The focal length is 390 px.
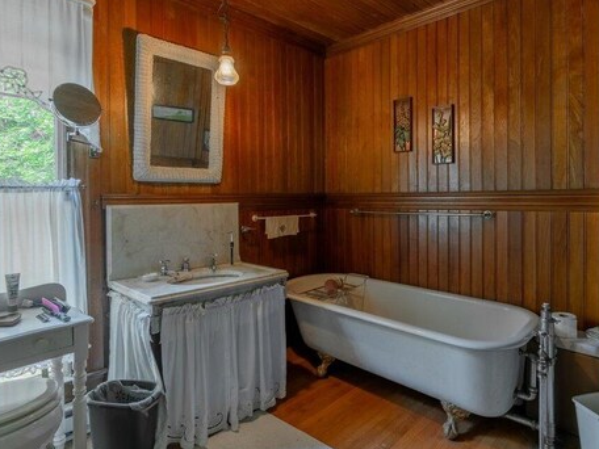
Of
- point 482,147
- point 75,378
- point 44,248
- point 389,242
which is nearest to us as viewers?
point 75,378

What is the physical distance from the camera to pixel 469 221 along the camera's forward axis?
8.96 ft

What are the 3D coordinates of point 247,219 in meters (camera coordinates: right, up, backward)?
(-0.40, 0.04, -3.07)

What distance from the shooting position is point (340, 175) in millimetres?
3543

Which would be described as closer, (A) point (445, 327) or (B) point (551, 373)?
(B) point (551, 373)

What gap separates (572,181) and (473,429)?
1.54 meters

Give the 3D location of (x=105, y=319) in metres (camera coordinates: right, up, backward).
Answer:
(-1.14, -0.56, -2.41)

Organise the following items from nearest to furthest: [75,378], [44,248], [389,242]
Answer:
1. [75,378]
2. [44,248]
3. [389,242]

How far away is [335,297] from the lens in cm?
320

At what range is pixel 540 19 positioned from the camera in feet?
7.54

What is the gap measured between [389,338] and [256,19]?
2.48m

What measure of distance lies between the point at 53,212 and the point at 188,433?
136 centimetres

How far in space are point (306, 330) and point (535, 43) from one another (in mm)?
2406

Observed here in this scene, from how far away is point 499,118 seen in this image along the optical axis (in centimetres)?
252

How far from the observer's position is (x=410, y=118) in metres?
2.99

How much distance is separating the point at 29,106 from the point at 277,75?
1.77 m

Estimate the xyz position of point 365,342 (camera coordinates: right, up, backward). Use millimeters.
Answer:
(418, -726, -2463)

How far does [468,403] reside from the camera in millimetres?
2040

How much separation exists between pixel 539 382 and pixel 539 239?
0.88 meters

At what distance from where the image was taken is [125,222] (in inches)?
94.8

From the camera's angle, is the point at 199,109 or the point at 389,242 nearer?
the point at 199,109

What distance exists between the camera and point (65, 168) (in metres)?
2.21
